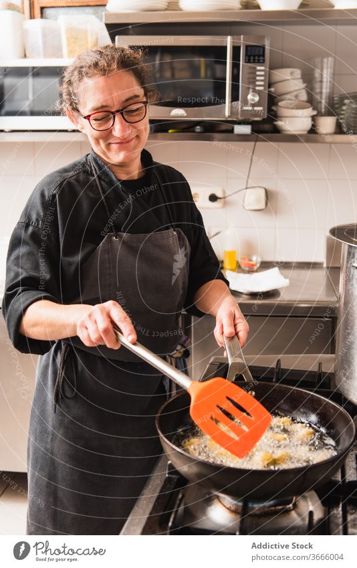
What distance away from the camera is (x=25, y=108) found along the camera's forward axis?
75.0 inches

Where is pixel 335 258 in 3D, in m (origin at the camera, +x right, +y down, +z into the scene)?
(0.56, -0.09, 2.01)

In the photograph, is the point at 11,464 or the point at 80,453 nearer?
the point at 80,453

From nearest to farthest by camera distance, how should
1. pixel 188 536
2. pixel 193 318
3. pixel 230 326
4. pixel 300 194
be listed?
pixel 188 536 < pixel 230 326 < pixel 193 318 < pixel 300 194

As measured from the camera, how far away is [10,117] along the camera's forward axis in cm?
181

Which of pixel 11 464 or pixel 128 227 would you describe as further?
pixel 11 464

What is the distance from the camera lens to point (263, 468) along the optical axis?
24.7 inches

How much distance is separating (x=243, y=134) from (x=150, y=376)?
38.2 inches

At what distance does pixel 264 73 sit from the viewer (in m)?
1.65

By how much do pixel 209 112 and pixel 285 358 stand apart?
0.88m

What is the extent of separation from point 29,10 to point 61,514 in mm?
1671

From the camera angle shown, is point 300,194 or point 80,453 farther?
point 300,194

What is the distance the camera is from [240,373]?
0.82m

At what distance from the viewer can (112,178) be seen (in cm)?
105

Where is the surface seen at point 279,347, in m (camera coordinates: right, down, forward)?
(0.30, 0.19, 1.70)

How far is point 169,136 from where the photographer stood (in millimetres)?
1746

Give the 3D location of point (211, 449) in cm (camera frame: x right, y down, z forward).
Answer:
(4, 21, 70)

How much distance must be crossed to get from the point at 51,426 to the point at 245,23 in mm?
1455

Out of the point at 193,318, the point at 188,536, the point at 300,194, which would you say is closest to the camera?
the point at 188,536

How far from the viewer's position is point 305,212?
2.02m

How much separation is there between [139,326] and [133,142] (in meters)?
0.33

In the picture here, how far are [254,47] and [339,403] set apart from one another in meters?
1.17

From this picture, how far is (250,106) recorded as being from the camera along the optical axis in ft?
5.44
